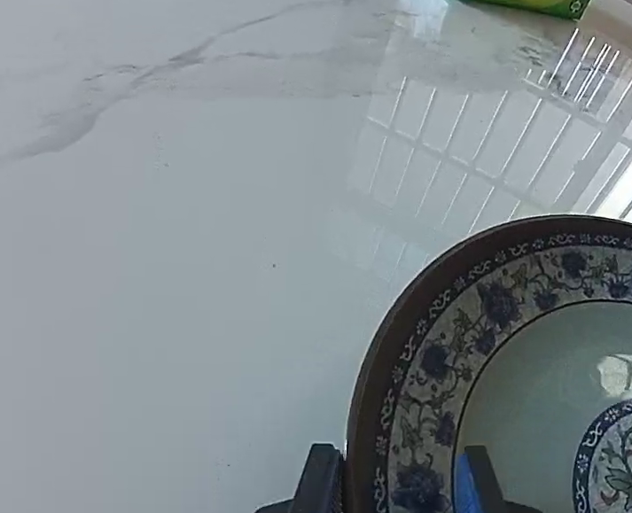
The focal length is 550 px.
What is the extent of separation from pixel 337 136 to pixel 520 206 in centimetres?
8.4

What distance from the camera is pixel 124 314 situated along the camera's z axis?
161 millimetres

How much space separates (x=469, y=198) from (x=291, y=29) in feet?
0.488

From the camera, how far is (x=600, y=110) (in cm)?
29.8

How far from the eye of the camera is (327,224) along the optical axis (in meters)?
0.197

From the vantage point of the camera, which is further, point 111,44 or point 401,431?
point 111,44

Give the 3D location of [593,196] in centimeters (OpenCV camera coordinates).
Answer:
(13.2, -3.2, 23.7)

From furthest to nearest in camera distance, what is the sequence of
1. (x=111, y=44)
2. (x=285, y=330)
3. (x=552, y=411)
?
(x=111, y=44)
(x=285, y=330)
(x=552, y=411)

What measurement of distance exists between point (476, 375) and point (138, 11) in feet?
0.899

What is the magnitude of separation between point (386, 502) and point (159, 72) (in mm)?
218

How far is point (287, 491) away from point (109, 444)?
0.051 metres

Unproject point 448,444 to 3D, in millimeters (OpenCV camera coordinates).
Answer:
(31, 45, 123)

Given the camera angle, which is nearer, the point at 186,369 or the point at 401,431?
the point at 401,431

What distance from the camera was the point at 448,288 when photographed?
0.138 m

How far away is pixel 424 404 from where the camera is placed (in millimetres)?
125

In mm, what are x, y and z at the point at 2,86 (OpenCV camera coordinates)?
(-157, -87, 229)

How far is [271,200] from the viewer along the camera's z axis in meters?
0.200

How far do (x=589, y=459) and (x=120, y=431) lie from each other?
13.3 cm

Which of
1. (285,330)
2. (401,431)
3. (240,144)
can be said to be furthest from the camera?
(240,144)

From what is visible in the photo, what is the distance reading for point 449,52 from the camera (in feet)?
0.993

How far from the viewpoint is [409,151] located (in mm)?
231

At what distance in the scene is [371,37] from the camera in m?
0.297

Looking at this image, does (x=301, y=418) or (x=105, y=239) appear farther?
(x=105, y=239)
